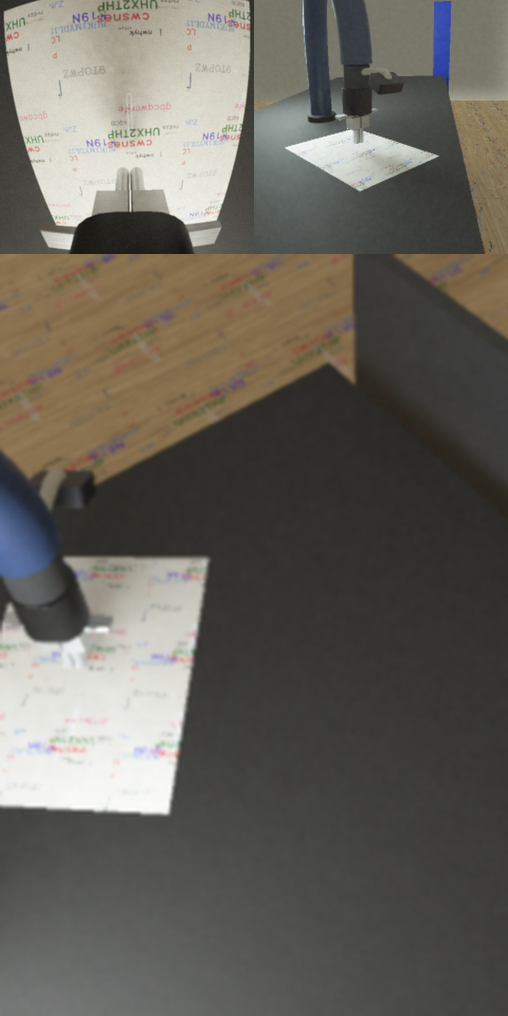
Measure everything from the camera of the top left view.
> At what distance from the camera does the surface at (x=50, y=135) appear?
From the viewpoint of this photo, the surface at (x=50, y=135) is 6.4 inches away.
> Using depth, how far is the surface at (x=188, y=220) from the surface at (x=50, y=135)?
A straight line from the surface at (x=188, y=220) to the surface at (x=50, y=135) would be 7.4 inches long.
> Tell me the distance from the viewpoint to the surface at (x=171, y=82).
Relative to the camera, the surface at (x=171, y=82) sits at a depth of 5.8 inches.
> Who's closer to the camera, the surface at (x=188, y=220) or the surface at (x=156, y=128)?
Measured from the camera, the closer of the surface at (x=188, y=220) and the surface at (x=156, y=128) is the surface at (x=156, y=128).
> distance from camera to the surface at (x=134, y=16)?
The distance from the camera to the surface at (x=134, y=16) is 5.0 inches.
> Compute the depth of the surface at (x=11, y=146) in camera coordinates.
The range from the camera to the surface at (x=11, y=146) is 6.5 inches.
